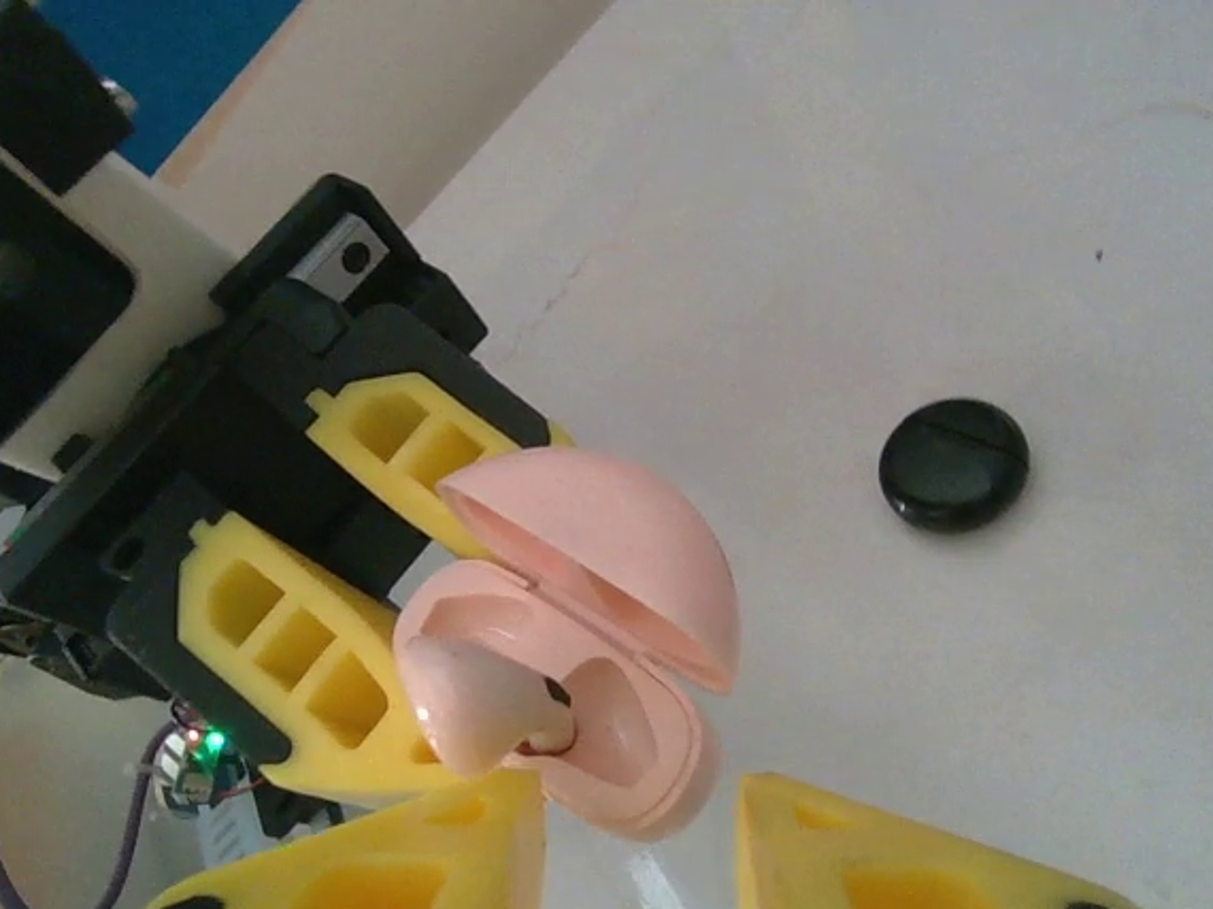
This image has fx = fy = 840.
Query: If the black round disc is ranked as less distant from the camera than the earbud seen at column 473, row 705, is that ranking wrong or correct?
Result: wrong
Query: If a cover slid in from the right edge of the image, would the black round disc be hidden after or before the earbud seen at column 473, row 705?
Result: before
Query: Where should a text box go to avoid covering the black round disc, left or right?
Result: left
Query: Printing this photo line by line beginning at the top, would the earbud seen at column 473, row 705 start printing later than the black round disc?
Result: yes
